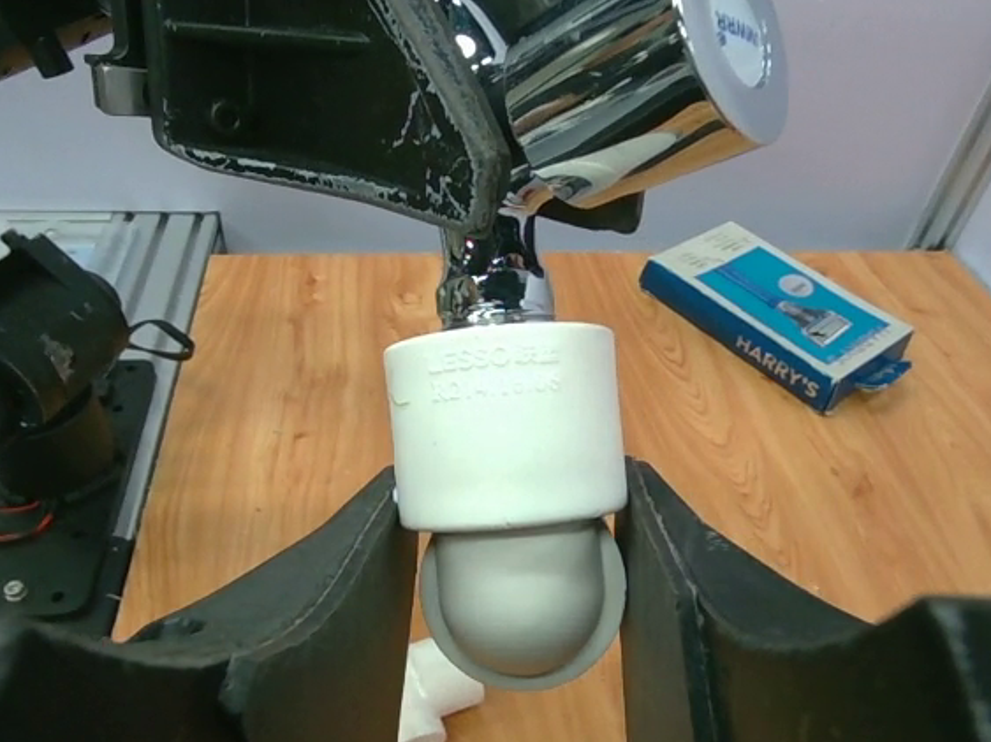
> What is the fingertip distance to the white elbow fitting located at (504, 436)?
41 mm
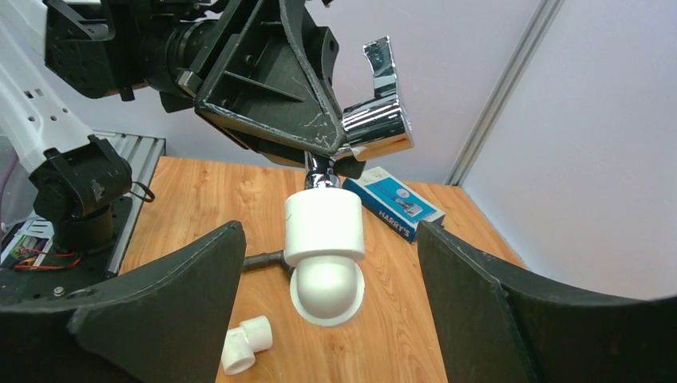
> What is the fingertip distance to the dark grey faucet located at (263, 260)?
374 mm
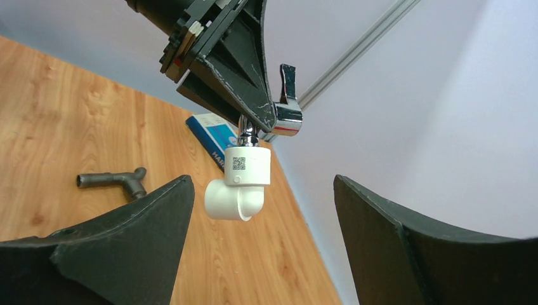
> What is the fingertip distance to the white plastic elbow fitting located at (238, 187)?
63 mm
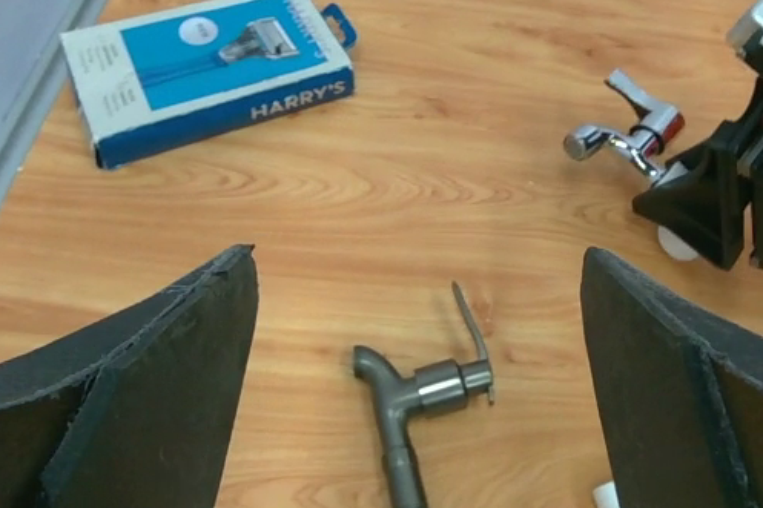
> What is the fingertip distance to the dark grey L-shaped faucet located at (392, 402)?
241 mm
